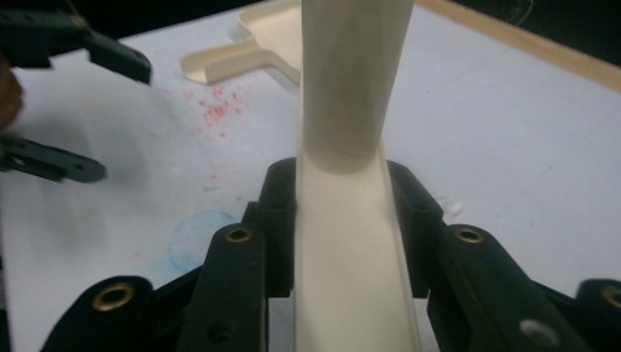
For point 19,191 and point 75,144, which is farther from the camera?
point 75,144

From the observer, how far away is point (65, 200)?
218mm

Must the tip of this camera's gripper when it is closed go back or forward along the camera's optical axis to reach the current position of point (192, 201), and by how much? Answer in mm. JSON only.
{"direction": "forward", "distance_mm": 105}

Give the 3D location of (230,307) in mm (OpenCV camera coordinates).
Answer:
(-13, 22, 52)

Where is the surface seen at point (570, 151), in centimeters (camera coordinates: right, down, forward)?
(20.9, -1.9, 25.3)

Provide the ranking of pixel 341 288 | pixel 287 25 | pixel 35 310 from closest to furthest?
pixel 341 288 → pixel 35 310 → pixel 287 25

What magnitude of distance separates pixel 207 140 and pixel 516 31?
17.08 inches

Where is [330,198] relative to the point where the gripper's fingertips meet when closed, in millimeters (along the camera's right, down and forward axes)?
(-3, 0, -23)

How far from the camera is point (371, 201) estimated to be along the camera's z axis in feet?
0.288

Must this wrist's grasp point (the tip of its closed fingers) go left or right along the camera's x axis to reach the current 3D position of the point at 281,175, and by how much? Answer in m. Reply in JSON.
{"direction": "left", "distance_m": 0.017}

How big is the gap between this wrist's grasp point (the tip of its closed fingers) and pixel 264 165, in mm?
136

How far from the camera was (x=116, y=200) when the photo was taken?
218mm

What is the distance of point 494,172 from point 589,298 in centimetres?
20.1

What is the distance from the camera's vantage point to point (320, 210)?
87 mm

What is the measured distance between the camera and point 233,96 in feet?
0.972

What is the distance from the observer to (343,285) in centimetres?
7.3

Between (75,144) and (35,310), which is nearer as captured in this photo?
(35,310)

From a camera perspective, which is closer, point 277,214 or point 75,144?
point 277,214

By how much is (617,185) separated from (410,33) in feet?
0.839

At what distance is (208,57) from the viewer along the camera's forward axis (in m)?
0.310

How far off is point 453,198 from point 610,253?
0.095m

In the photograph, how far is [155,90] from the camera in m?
0.302

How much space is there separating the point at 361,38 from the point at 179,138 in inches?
8.73

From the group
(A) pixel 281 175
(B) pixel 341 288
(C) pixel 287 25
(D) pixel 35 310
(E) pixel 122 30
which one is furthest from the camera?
(E) pixel 122 30

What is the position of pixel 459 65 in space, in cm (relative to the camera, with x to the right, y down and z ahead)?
(15.8, -11.7, 33.5)

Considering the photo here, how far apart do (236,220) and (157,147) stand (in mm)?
100

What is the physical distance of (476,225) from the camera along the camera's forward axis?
0.207 m
